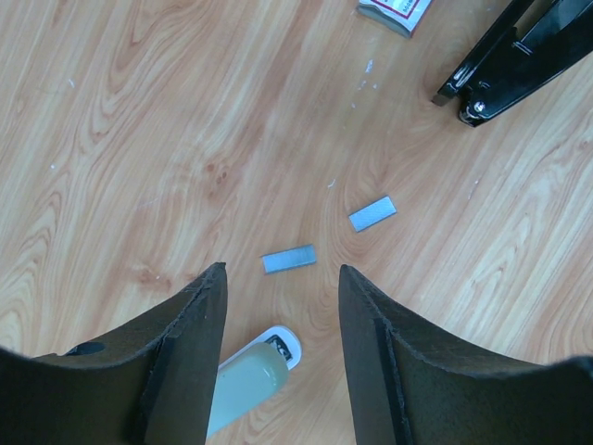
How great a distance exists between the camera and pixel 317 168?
0.268 metres

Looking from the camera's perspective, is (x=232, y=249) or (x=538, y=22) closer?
(x=538, y=22)

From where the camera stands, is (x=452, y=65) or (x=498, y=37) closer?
(x=498, y=37)

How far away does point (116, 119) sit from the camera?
0.291 meters

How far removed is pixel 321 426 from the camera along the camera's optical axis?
0.270 m

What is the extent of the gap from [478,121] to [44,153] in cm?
30.7

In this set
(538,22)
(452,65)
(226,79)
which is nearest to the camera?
(538,22)

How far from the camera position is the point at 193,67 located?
281 mm

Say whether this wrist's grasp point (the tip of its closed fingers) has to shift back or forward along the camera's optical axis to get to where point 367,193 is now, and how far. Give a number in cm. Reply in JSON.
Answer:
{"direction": "forward", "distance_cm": 11.4}

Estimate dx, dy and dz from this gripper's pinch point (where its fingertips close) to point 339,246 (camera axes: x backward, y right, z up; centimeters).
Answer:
(-11.7, 3.4, 0.3)

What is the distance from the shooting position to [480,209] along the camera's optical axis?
252 millimetres

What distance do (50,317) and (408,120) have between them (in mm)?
299

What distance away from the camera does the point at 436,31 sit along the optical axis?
0.255m

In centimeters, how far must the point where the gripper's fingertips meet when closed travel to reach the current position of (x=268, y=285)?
12.8

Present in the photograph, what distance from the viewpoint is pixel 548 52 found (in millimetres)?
221

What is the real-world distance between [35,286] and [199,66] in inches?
8.29

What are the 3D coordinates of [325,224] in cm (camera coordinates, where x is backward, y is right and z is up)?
(-26.8, 1.9, -0.2)

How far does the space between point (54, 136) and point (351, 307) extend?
284mm

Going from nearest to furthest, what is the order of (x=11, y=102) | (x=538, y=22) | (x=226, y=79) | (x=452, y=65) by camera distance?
(x=538, y=22)
(x=452, y=65)
(x=226, y=79)
(x=11, y=102)

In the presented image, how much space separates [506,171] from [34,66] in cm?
34.7

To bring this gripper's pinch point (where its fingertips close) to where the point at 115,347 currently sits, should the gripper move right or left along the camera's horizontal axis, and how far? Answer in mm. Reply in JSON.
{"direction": "left", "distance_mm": 28}

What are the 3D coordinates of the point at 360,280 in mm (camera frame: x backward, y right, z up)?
(-123, 20, -18)

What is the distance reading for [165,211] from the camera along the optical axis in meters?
0.286

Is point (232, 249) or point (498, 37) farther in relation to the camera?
point (232, 249)

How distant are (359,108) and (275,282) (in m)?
0.128

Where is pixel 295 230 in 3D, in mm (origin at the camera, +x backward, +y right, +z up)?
(-271, -1, -5)

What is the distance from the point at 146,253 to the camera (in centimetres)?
28.8
